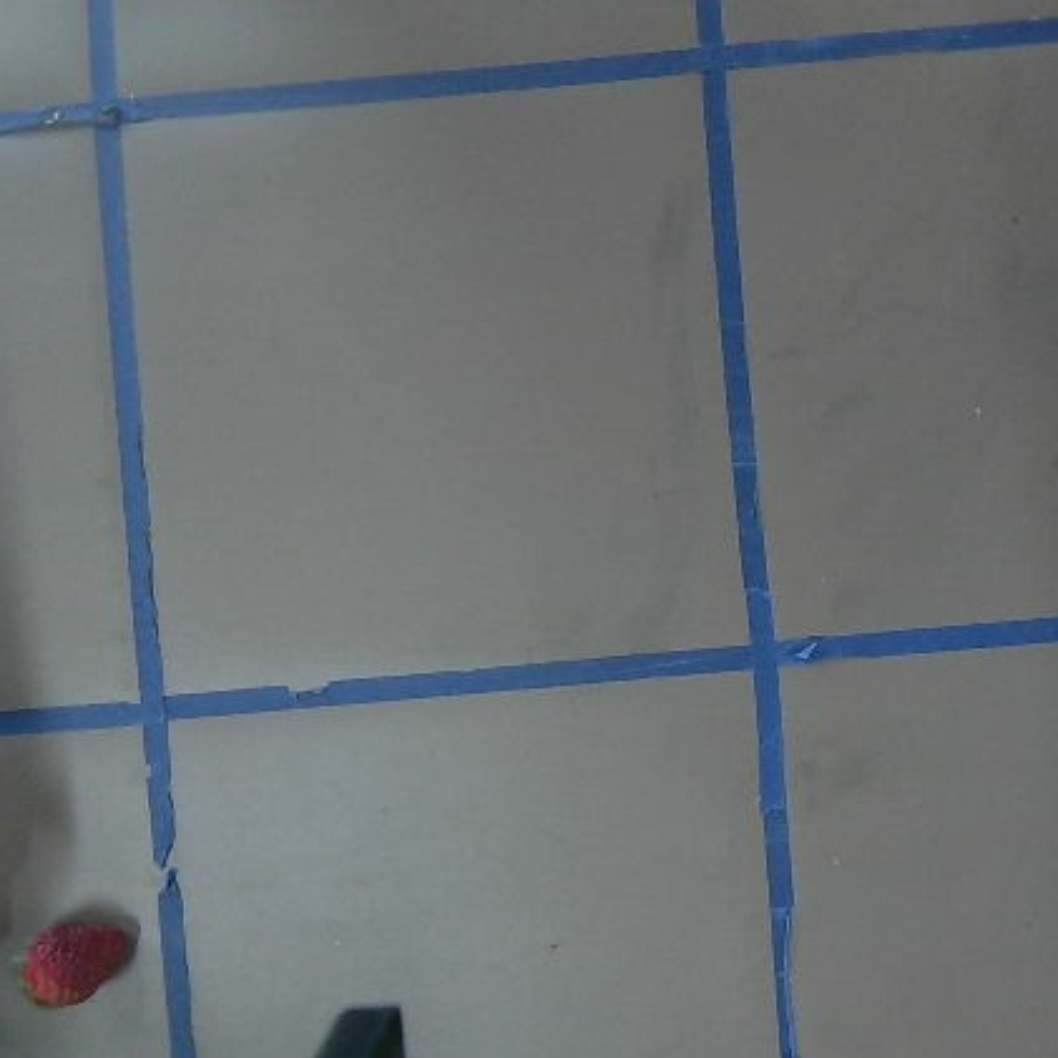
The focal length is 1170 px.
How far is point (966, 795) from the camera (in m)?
0.464
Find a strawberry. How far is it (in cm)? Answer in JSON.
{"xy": [71, 956], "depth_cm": 44.0}
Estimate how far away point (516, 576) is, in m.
0.462
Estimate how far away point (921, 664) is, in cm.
46.3
